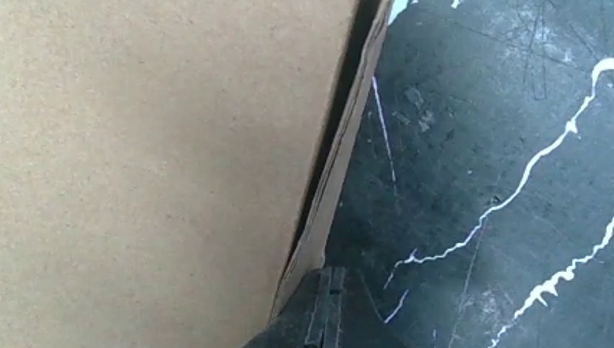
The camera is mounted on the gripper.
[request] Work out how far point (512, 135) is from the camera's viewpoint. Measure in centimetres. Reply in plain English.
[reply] The z-distance from the camera to point (512, 135) is 15.7 centimeters.
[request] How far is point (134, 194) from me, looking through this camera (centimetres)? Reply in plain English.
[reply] Looking through the camera, point (134, 194) is about 10.8 centimeters away.
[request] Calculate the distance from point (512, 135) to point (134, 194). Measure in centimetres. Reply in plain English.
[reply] The estimated distance from point (134, 194) to point (512, 135) is 9.6 centimeters.
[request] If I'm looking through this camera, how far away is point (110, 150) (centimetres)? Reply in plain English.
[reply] Point (110, 150) appears at a camera distance of 10.7 centimeters.
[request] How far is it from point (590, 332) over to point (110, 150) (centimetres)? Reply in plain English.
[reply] A string stretched from point (590, 332) to point (110, 150) would measure 13.3 centimeters.
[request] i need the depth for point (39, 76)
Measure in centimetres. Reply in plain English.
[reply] Relative to the camera, point (39, 76) sits at a depth of 10.7 centimeters.
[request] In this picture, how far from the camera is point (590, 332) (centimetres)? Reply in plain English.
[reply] Point (590, 332) is at a depth of 16.4 centimeters.
